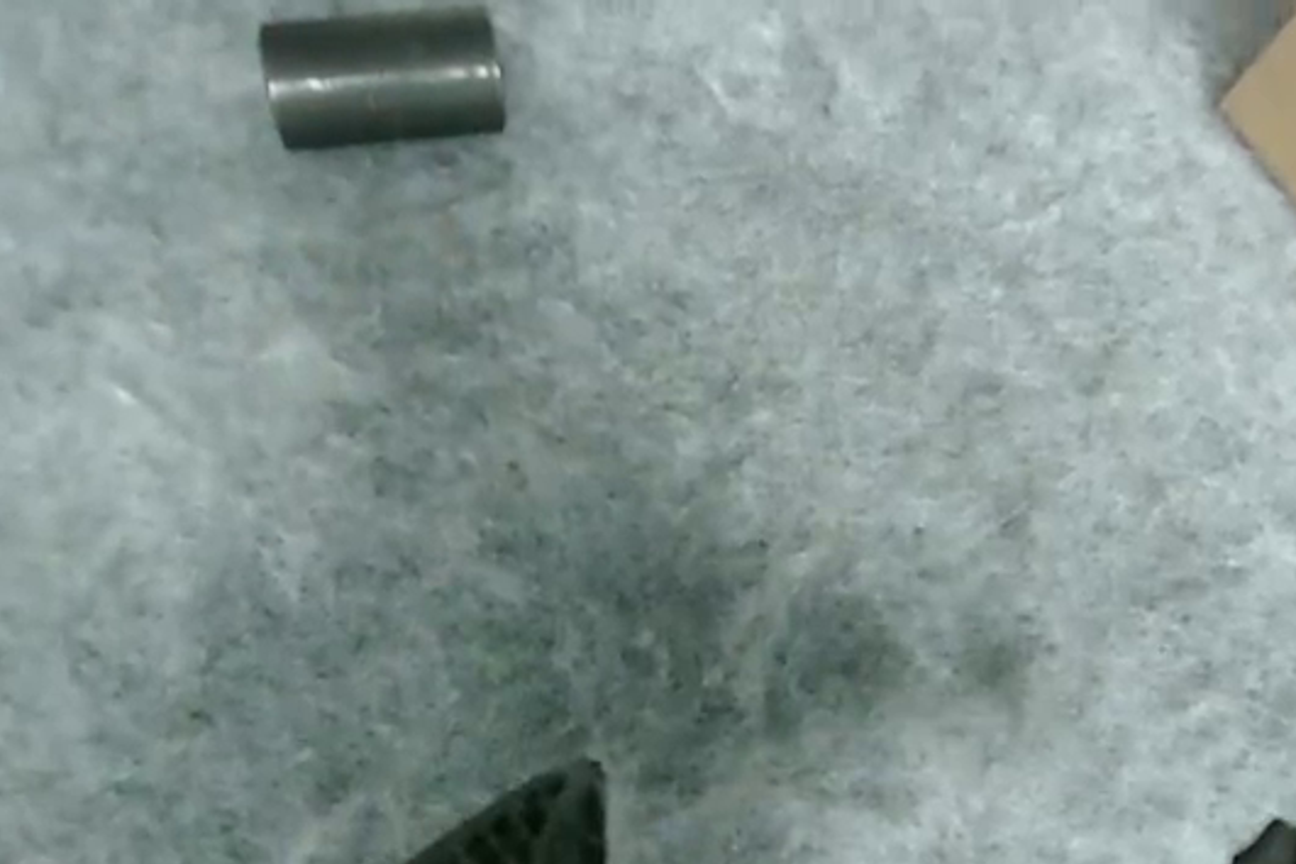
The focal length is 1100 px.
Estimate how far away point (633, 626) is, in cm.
15.9
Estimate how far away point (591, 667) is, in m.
0.157
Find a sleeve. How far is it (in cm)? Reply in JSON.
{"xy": [384, 74], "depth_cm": 16.2}
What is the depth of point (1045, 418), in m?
0.177
